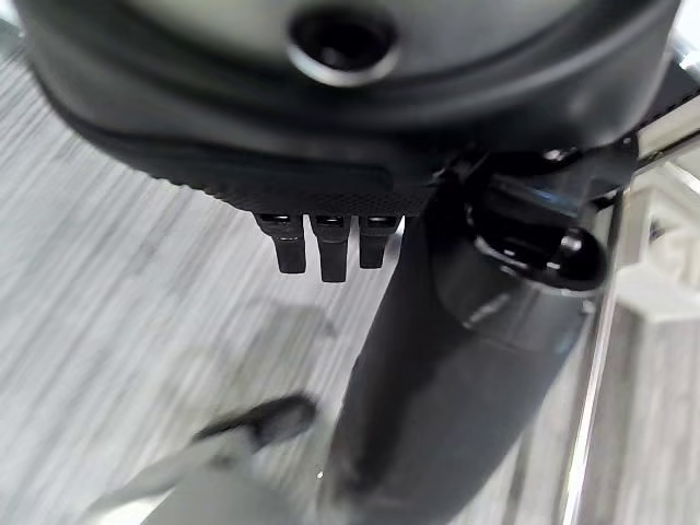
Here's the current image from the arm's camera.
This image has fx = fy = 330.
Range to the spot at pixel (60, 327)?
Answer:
~20 inches.
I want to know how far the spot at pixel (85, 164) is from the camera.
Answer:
~22 inches.
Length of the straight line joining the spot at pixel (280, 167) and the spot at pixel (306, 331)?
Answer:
~23 inches.
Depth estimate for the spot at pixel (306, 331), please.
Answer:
~25 inches.
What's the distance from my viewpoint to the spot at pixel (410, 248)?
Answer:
~3 inches.
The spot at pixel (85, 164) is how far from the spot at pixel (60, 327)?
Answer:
~11 inches.
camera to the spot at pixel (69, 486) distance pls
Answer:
~19 inches.
